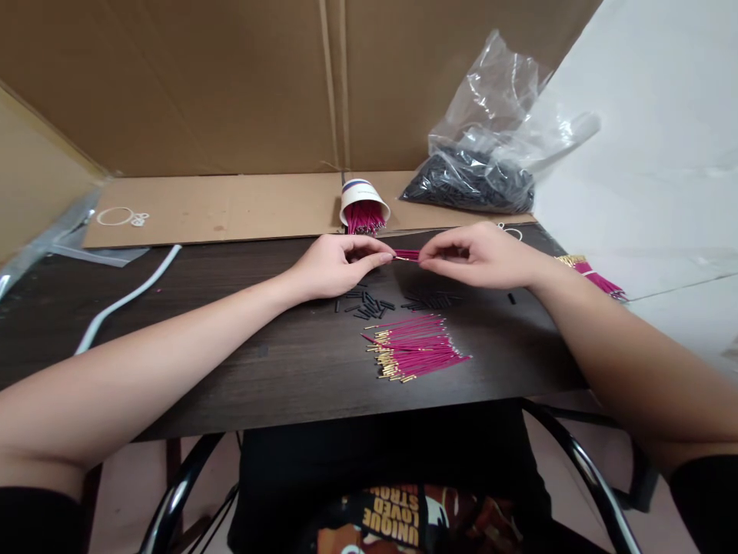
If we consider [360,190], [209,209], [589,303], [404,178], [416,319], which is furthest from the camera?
[404,178]

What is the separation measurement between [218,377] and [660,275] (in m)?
0.54

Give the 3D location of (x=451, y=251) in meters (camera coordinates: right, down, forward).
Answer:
(0.110, -0.044, 0.320)

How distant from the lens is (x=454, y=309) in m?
0.32

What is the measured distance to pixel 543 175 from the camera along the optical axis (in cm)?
39.3

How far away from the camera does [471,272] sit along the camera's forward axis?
249mm

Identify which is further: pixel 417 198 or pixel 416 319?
pixel 417 198

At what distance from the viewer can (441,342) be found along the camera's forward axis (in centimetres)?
28.7

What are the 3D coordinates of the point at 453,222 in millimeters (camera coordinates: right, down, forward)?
(147, -125, 420)

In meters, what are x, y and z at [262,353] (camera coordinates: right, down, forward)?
(-0.119, 0.113, 0.277)

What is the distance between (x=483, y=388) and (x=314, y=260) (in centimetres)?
26.2

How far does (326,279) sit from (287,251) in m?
0.14

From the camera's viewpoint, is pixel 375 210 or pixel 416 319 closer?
pixel 416 319

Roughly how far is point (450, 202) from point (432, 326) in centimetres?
27.2

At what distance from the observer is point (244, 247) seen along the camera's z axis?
374mm

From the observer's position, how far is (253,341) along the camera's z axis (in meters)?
0.28

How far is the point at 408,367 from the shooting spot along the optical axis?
267 mm

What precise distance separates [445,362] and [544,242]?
1.122 ft

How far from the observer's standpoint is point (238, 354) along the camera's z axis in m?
0.28

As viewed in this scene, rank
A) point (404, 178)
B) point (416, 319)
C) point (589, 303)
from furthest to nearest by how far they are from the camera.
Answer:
point (404, 178) > point (416, 319) > point (589, 303)

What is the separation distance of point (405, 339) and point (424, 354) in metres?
0.03

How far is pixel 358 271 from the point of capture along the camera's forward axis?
287 mm
